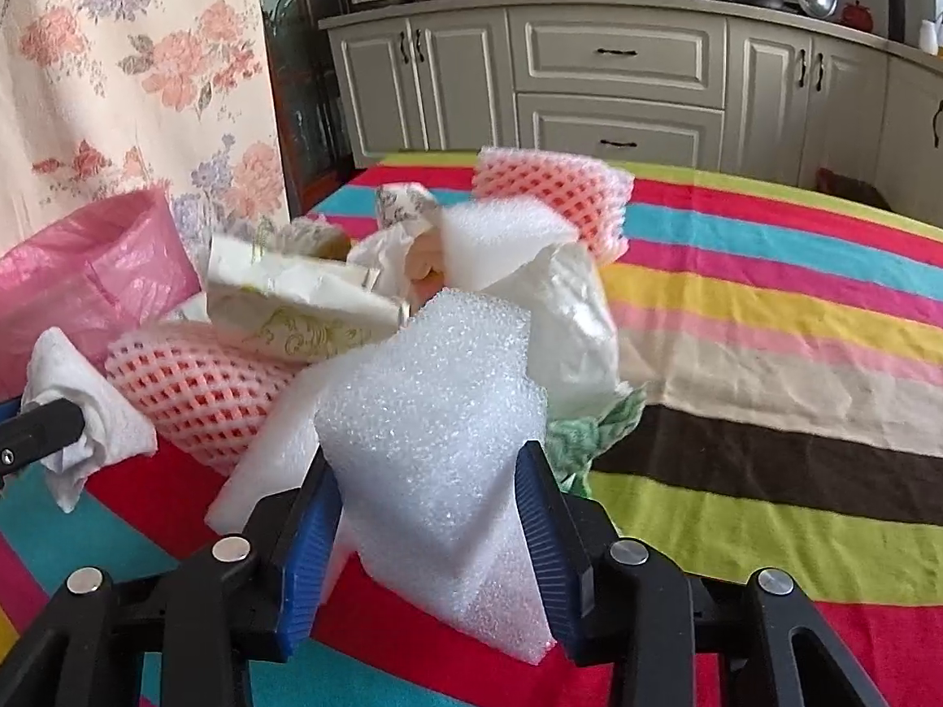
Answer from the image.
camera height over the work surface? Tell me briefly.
The camera is at 18.4 centimetres.
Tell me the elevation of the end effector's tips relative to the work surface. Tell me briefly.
The tips are 7.7 centimetres up.
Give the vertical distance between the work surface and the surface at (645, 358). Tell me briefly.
Its height is 0.0 centimetres.
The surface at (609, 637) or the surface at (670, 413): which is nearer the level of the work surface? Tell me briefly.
The surface at (670, 413) is lower.
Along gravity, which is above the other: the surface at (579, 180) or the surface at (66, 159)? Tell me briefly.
It's the surface at (66, 159).
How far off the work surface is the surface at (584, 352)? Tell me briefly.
Its height is 5.7 centimetres.
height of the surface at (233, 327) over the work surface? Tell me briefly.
Its height is 6.8 centimetres.
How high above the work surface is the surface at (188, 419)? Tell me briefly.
Its height is 5.0 centimetres.
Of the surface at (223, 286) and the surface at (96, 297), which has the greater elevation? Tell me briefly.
It's the surface at (223, 286).
